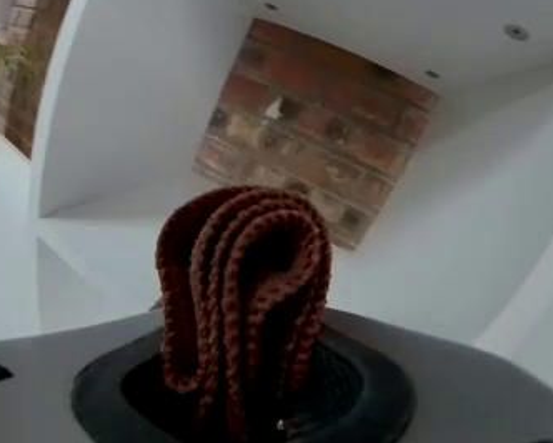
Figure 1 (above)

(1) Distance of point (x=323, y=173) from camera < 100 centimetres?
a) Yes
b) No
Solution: a
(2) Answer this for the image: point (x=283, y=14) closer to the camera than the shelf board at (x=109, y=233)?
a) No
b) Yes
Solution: a
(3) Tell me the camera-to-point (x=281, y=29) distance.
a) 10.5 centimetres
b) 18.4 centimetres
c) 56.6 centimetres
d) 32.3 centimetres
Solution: d
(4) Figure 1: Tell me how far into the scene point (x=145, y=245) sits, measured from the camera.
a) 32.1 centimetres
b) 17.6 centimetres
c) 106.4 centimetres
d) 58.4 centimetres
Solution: b
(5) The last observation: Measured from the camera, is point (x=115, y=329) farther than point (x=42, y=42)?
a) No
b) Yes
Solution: a
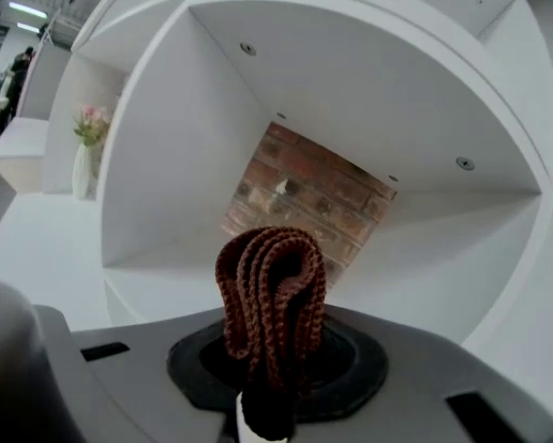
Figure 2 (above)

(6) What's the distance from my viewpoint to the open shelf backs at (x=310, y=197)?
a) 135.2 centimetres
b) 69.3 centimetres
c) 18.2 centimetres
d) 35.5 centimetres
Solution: d
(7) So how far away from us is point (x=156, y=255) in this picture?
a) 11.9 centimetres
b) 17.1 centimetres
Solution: b
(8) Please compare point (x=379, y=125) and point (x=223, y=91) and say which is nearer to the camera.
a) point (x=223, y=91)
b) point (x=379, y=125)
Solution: b
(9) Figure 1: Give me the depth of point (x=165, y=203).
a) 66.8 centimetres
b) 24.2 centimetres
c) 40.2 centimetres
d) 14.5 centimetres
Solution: b
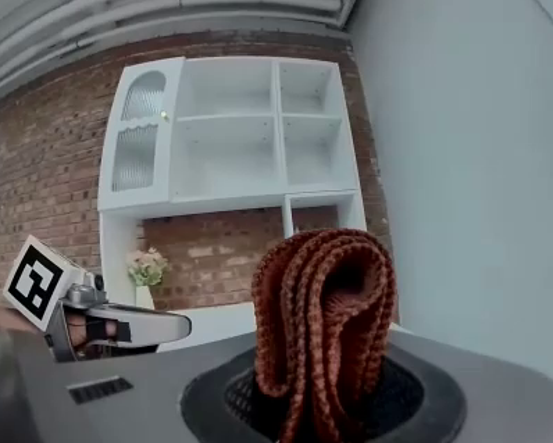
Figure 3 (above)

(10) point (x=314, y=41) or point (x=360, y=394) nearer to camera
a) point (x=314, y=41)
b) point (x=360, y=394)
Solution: b
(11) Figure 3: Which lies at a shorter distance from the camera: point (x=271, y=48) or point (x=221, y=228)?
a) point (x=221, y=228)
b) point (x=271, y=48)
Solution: a
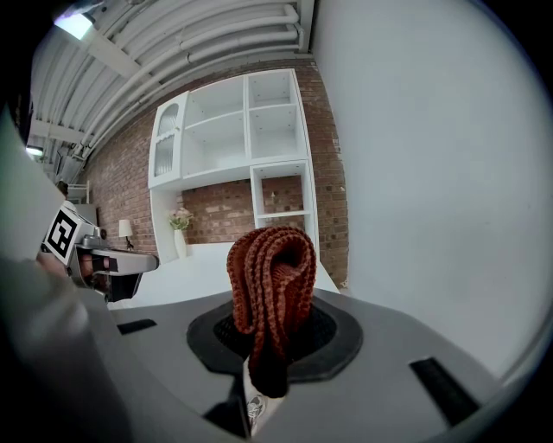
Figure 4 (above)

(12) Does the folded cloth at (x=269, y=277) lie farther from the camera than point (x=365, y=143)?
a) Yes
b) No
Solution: b
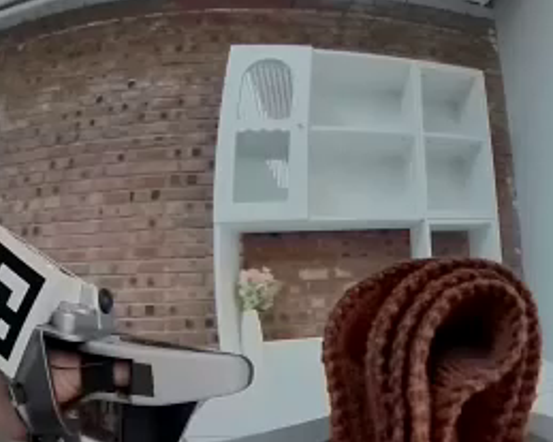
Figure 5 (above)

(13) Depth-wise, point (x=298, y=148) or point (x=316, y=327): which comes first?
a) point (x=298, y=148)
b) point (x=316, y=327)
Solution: a
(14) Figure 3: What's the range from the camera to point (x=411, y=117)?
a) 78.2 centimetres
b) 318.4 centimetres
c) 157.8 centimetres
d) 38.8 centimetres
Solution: a
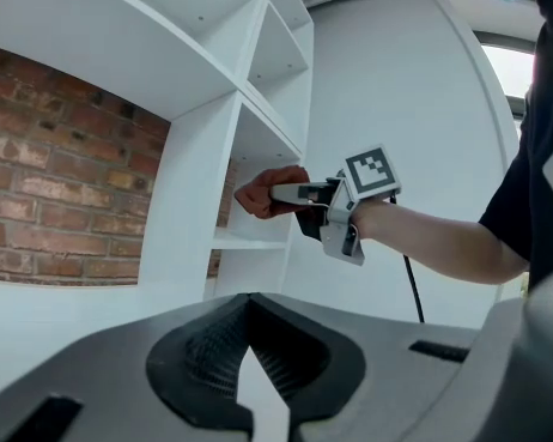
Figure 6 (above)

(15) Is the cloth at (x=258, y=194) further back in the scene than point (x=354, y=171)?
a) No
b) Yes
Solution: b
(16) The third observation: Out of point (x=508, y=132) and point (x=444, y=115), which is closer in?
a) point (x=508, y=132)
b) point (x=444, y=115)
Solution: a
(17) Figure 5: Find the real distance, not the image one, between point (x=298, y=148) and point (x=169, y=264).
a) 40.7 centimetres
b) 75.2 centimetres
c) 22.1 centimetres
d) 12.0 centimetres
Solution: b
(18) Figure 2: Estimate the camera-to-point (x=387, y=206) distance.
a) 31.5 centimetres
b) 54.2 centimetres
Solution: a
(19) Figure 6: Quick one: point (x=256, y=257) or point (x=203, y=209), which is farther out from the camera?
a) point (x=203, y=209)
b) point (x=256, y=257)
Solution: b
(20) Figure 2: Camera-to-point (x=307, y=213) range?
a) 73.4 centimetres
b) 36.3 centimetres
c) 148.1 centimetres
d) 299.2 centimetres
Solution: b
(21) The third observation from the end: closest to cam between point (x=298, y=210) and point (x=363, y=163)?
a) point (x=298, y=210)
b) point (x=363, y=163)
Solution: b
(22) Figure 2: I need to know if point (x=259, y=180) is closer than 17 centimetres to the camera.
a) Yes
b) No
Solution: b
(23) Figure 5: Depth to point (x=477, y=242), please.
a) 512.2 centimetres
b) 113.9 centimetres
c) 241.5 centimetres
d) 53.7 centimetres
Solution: b
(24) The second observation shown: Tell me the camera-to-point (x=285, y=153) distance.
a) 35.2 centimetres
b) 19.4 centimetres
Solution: a
